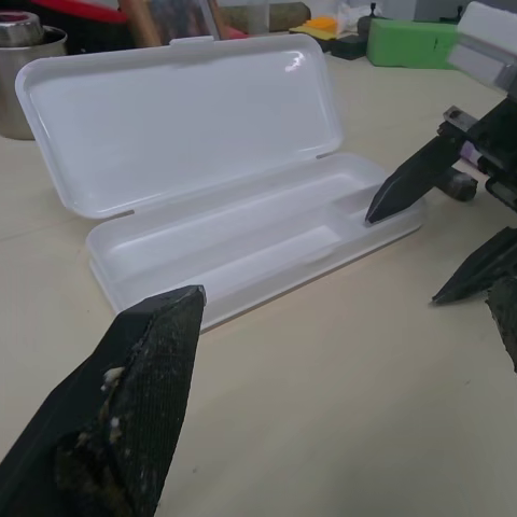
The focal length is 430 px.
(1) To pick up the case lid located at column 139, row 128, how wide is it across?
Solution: ~0.086 m.
